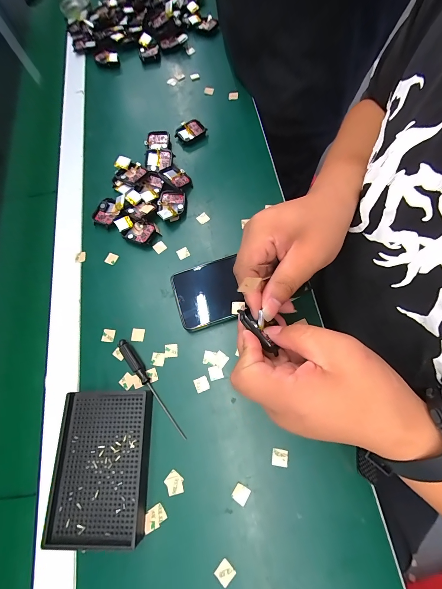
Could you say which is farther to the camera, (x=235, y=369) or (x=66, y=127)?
(x=66, y=127)

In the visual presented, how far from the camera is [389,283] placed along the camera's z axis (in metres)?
0.24

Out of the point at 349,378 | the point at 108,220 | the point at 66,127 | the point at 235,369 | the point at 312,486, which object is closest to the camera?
the point at 349,378

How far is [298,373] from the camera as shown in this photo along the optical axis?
0.600 feet

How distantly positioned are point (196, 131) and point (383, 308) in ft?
1.26

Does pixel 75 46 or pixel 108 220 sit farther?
pixel 75 46

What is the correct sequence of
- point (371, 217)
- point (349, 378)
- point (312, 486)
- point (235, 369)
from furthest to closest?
point (312, 486), point (371, 217), point (235, 369), point (349, 378)

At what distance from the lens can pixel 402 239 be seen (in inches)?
8.44

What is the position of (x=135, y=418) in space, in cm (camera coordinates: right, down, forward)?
(-9.3, 13.4, 28.8)

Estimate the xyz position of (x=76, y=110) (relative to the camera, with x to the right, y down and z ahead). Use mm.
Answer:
(-297, -378, 545)

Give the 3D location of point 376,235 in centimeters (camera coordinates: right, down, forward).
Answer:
(14.0, -5.3, 23.9)

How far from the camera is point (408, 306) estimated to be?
0.23 metres

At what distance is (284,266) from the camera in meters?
0.22

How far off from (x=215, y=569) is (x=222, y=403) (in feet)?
0.47

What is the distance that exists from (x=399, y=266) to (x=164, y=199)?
307 millimetres

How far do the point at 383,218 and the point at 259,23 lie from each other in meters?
0.40

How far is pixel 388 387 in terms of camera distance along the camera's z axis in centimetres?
17.1

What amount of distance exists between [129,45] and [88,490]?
2.455ft

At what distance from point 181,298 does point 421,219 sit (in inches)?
9.62

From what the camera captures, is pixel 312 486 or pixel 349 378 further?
pixel 312 486

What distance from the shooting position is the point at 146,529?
0.865 feet

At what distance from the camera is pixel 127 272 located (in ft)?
1.19

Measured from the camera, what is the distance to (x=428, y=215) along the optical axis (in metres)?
0.19
